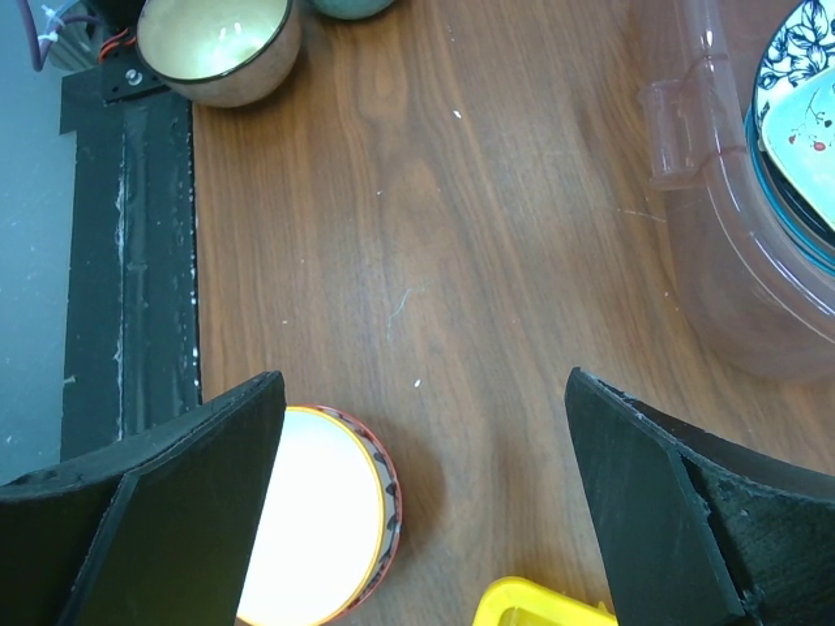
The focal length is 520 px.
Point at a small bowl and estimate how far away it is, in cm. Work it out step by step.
Location: (222, 52)
Endpoints: (140, 53), (298, 53)
Span in the image = 298 - 140 = 158 px
Actual span ≈ 12.1 cm
Depth = focal length * actual span / span in the image = 520 * 12.1 / 158 = 39.8 cm
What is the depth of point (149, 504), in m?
0.078
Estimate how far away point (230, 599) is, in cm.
11.0
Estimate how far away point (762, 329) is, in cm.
24.9
